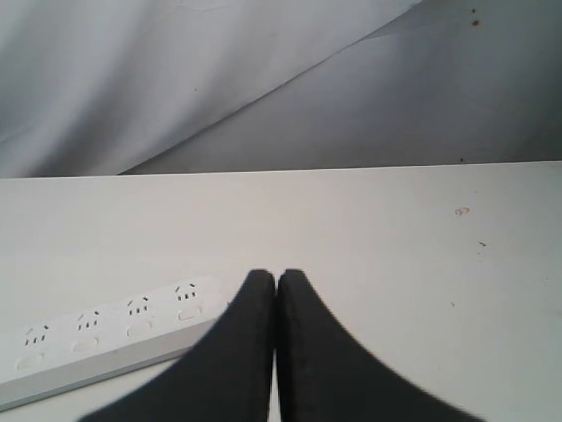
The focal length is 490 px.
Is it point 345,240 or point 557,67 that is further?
point 557,67

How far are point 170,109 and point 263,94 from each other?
20.2 centimetres

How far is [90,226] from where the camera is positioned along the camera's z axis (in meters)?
0.647

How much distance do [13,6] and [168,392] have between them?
1009mm

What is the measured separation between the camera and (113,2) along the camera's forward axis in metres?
0.888

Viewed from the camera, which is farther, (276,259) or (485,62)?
(485,62)

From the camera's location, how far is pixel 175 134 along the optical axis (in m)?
1.017

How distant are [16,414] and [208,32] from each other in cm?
71.1

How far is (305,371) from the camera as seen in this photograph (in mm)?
73

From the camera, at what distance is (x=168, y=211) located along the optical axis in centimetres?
65.7

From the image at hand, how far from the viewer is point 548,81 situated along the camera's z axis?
0.826m

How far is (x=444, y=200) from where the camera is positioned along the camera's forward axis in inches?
22.95

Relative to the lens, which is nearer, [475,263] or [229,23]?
[475,263]

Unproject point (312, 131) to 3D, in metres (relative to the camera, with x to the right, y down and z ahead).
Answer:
(0.061, -0.155, 0.952)

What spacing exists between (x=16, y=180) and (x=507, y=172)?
0.783 metres

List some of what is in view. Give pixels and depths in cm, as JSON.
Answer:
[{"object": "power strip", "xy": [82, 348], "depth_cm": 39.6}]

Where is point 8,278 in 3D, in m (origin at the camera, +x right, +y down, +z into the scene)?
(-0.307, 0.076, 0.552)

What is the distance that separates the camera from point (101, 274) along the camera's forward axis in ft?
1.754
